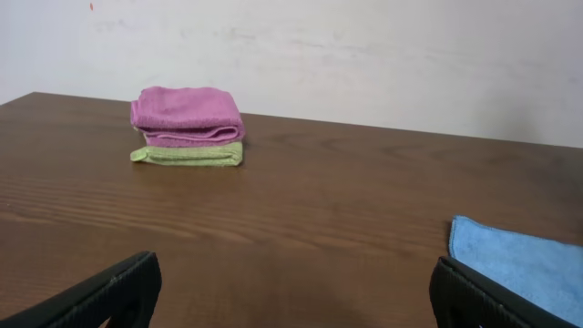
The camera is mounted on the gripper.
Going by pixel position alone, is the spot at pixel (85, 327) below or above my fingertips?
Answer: below
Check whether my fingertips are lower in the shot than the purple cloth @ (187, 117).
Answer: yes
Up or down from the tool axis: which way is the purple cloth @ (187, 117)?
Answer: down
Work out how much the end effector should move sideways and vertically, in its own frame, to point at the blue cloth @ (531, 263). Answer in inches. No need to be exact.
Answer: 11 to the right, 7 down
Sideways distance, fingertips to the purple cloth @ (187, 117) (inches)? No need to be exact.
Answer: 6 to the left
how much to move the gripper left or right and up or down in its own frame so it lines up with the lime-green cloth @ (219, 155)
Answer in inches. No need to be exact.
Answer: 4 to the left, 4 down
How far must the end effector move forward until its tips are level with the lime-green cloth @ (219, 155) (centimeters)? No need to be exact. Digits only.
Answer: 33
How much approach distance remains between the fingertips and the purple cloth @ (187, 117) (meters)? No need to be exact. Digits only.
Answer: 0.35
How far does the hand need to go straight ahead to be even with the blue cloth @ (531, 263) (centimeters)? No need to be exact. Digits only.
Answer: 18
